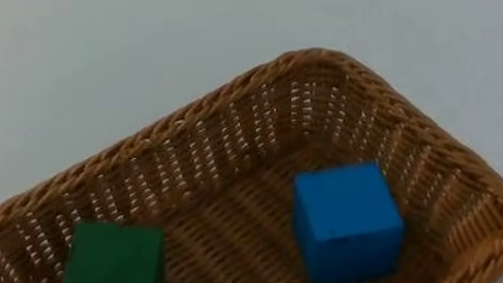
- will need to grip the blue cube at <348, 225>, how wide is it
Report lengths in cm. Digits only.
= 6.5
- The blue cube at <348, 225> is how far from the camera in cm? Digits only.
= 48.0
